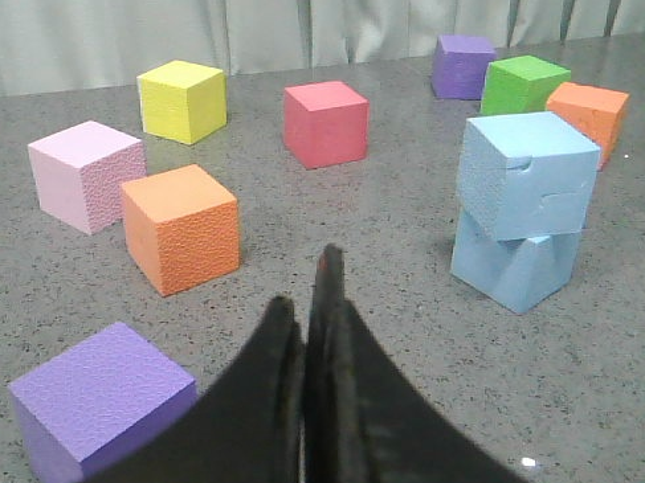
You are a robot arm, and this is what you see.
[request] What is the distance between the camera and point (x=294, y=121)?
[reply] Its depth is about 61 cm.
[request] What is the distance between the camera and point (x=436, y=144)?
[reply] Its depth is about 66 cm.
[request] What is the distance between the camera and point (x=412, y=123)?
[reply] Its depth is about 70 cm.
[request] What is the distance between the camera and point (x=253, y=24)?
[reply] Its depth is about 78 cm.
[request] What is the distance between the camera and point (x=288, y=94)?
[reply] Its depth is about 61 cm.
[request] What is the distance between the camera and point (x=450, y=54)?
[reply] Its depth is about 73 cm.
